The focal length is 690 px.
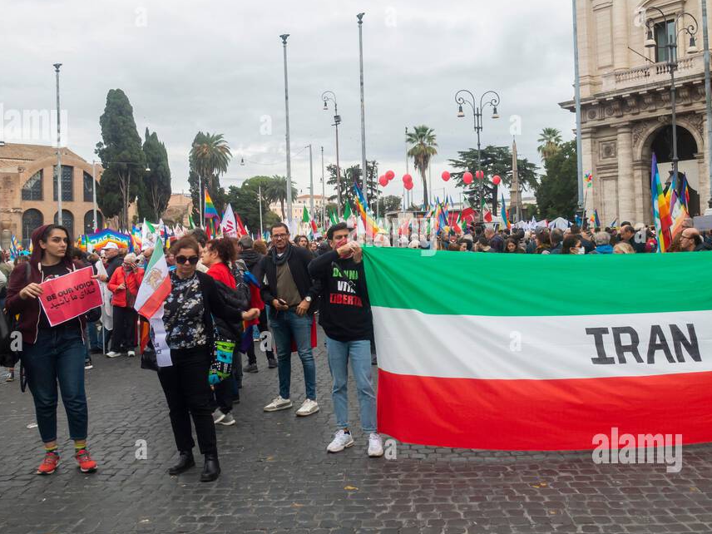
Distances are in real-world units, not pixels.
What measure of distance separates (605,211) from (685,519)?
118 ft

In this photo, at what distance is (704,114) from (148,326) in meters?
34.4

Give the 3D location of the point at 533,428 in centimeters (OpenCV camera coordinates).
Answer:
(146, 133, 563)

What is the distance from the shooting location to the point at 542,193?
7239cm

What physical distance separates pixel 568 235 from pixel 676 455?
16.3ft

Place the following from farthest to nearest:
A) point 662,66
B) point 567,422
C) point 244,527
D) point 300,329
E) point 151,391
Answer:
point 662,66 → point 151,391 → point 300,329 → point 567,422 → point 244,527

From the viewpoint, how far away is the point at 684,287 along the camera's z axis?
5981mm

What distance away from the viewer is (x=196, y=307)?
5.75m

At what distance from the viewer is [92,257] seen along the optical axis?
14.5 meters

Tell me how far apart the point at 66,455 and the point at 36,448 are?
51 centimetres

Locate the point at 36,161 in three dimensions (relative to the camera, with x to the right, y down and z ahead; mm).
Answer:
(-33985, -11188, 75915)

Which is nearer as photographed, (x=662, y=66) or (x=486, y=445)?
(x=486, y=445)

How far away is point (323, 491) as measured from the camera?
5.11m

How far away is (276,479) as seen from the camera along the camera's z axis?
546cm

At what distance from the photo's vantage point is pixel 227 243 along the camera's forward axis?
683 centimetres

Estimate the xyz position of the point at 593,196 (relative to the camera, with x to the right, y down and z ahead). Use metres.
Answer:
(13.44, -3.97, 38.61)

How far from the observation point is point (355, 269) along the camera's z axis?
625 cm

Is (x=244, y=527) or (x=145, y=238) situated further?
(x=145, y=238)

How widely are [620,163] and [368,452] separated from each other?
3451cm

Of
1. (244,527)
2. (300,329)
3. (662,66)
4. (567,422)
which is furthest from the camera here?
(662,66)

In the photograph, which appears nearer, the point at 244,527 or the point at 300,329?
the point at 244,527

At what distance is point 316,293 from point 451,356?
1.41m

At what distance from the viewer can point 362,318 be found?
6.20 meters
